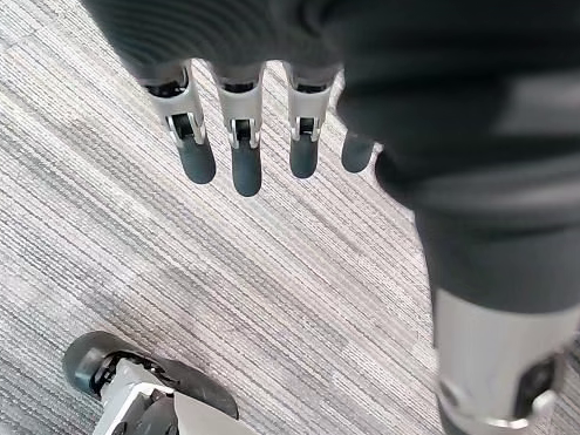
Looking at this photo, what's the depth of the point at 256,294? The z-distance from the camera to the point at 256,294 is 43.2 centimeters.
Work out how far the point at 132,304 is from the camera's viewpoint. The camera's distance to the point at 132,304 comes out to 38.1 centimeters.
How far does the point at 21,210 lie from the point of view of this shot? The range from the camera to the point at 21,210 is 36.9 centimeters.
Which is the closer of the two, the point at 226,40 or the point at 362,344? Of the point at 226,40 and the point at 362,344, the one in front from the camera's view is the point at 226,40.
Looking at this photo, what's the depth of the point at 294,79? In this image, the depth of the point at 294,79 is roughly 12.6 centimeters.
